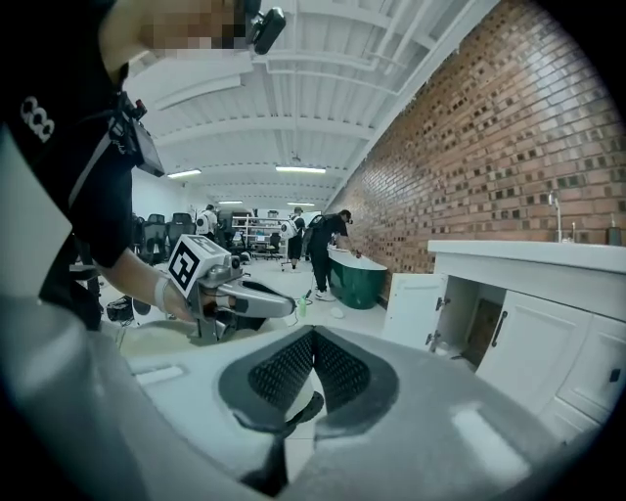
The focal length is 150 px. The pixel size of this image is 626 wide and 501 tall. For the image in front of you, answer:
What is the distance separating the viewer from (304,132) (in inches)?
98.45

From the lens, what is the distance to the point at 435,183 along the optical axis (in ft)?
3.287

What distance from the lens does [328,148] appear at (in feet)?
9.827

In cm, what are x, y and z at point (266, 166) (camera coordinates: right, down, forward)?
(-135.7, -234.8, 380.3)

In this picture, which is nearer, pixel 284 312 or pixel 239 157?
pixel 284 312

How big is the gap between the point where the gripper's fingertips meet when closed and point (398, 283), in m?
0.516

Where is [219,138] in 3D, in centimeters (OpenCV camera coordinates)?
(-207.3, -242.7, 246.5)

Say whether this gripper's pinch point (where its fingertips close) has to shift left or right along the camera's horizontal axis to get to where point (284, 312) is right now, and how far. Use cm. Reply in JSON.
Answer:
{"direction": "left", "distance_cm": 3.3}

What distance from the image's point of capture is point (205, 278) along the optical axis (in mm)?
168

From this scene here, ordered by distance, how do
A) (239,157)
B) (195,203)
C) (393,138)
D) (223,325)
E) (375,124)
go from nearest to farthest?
(223,325), (393,138), (375,124), (239,157), (195,203)

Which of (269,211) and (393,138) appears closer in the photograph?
(393,138)

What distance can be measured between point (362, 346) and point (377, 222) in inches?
89.26

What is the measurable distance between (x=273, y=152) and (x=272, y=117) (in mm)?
1158

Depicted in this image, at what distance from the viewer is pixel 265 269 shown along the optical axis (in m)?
3.733

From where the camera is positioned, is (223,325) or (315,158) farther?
(315,158)

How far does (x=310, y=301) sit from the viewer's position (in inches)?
73.26

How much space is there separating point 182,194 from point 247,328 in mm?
6485

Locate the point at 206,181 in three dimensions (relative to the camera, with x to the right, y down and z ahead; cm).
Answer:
(-395.6, -249.0, 447.9)

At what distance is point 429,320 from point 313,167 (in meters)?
3.513

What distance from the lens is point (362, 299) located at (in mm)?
1736

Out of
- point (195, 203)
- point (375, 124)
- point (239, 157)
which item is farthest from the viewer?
point (195, 203)

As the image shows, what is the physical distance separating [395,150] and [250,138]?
2878 millimetres

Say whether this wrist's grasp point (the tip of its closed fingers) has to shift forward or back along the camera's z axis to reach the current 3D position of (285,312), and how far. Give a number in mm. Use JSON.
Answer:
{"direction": "forward", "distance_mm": 80}

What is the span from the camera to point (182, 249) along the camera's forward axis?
16.2cm

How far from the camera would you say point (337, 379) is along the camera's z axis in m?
0.070

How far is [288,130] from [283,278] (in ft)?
9.942

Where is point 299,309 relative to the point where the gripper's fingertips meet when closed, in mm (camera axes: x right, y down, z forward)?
(-145, 600, 1405)
